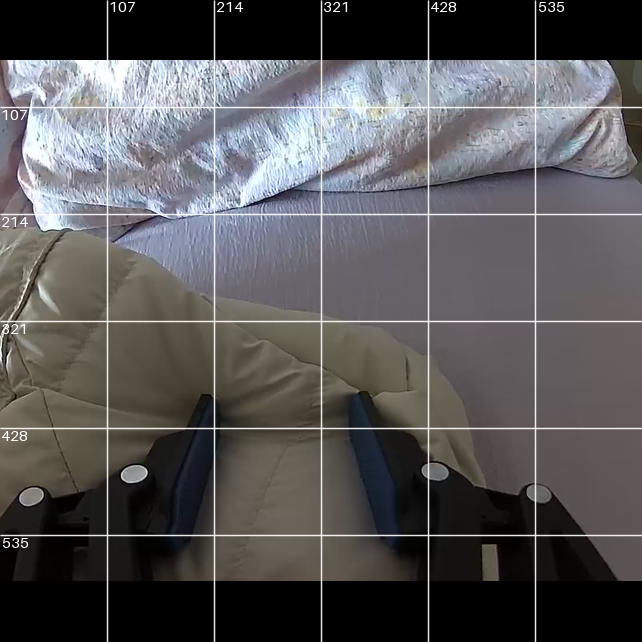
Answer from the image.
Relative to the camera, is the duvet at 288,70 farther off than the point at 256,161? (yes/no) no
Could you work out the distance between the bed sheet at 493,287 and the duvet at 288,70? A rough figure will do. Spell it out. one hundred sixty-five millimetres
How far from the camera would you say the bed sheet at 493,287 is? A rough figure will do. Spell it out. one hundred seventy-three millimetres
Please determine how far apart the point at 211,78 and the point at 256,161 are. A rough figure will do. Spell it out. sixty-three millimetres
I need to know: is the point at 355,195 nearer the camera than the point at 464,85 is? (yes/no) no
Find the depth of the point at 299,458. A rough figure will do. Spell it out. one hundred nine millimetres
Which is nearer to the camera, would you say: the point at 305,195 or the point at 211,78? the point at 211,78
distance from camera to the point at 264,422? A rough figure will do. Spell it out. one hundred sixteen millimetres
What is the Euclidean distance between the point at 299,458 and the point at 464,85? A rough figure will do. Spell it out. two hundred five millimetres
